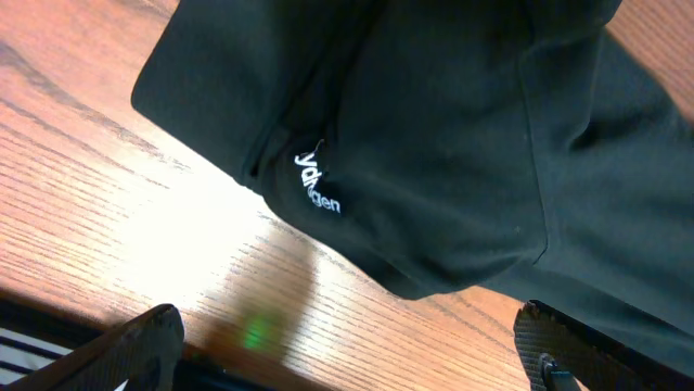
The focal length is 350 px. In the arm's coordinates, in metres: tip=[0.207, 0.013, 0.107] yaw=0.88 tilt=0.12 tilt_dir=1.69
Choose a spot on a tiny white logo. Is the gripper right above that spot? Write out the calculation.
Tiny white logo: pixel (305, 162)
Where the gripper would land: (331, 184)
Gap right in the image ≈ -0.014 m
Gap up in the image ≈ 0.014 m
Image right, in the arm's axes = (cos(yaw), sin(yaw)) = (cos(0.88), sin(0.88)) = (0.637, 0.771)
Image up, in the arm's axes = (-sin(yaw), cos(yaw)) = (-0.771, 0.637)
Move = gap right × image right + gap up × image up = -0.014 × (0.637, 0.771) + 0.014 × (-0.771, 0.637) = (-0.020, -0.002) m
New position = tip + move = (0.207, 0.013) + (-0.020, -0.002) = (0.187, 0.011) m
Distance to move = √((-0.020)² + (-0.002)²) = 0.02010 m
Lined up (within 0.02 m)? 0.02010 ≥ 0.02, so no
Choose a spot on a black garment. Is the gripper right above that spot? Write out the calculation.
Black garment: pixel (495, 174)
Where the gripper would land: (331, 184)
Gap right in the image ≈ 0.094 m
Gap up in the image ≈ 0.007 m
Image right, in the arm's axes = (cos(yaw), sin(yaw)) = (cos(0.88), sin(0.88)) = (0.637, 0.771)
Image up, in the arm's axes = (-sin(yaw), cos(yaw)) = (-0.771, 0.637)
Move = gap right × image right + gap up × image up = 0.094 × (0.637, 0.771) + 0.007 × (-0.771, 0.637) = (0.054, 0.077) m
New position = tip + move = (0.207, 0.013) + (0.054, 0.077) = (0.261, 0.090) m
Distance to move = √(0.054² + 0.077²) = 0.094 m
Lined up (within 0.02 m)? 0.094 ≥ 0.02, so no
